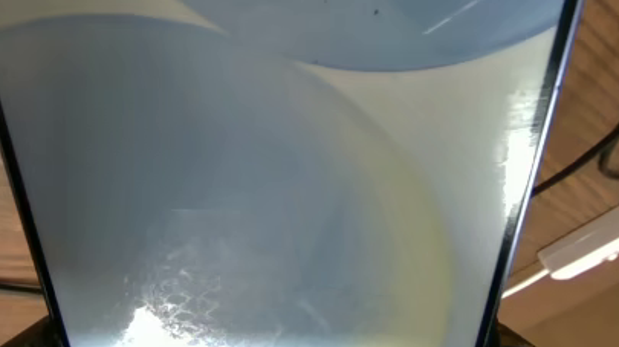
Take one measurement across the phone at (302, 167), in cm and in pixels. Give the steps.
True size ≈ 7.4 cm
Edges: (6, 167), (535, 167)
Size in the image = 535 − 6 = 529 px
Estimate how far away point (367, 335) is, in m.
0.083
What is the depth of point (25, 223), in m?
0.076
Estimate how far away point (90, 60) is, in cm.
6.3
